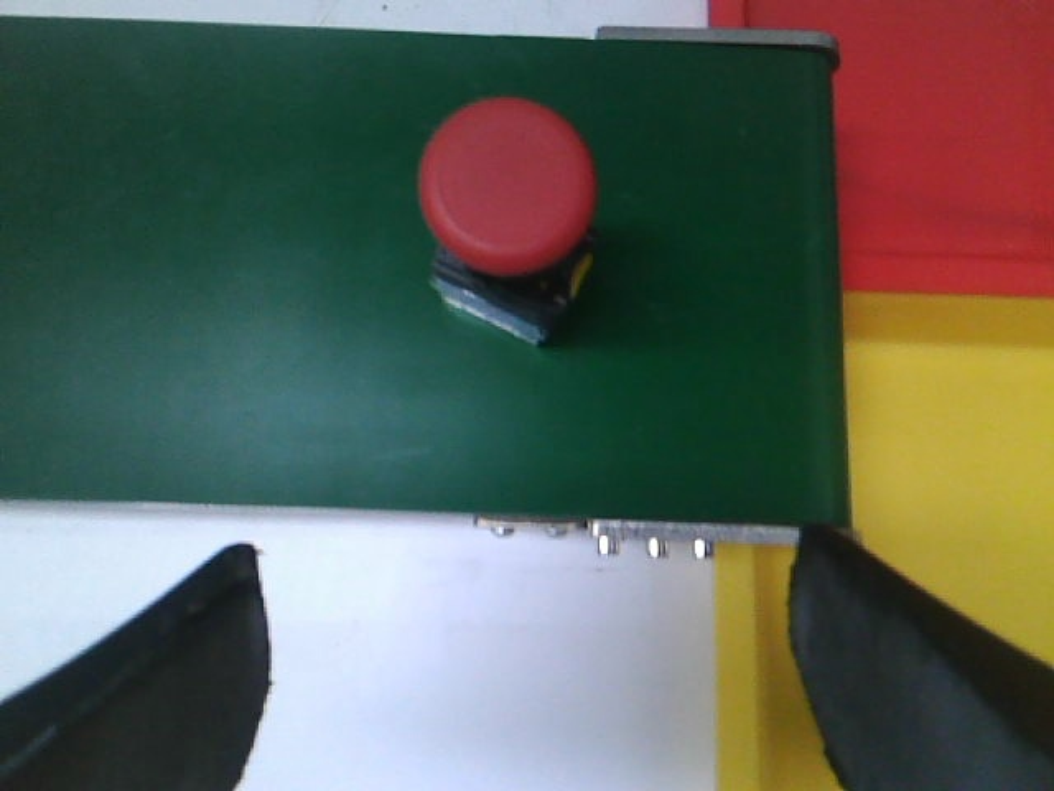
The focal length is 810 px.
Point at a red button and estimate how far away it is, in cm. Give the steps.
Location: (506, 185)
Edge pixels: (507, 98), (507, 276)
Size in the image = 276 - 98 = 178 px
Actual size: about 3.9 cm
Depth = focal length * actual size / size in the image = 810 * 3.9 / 178 = 17.7 cm
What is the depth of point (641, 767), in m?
0.288
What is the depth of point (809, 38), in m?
0.263
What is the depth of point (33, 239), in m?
0.245
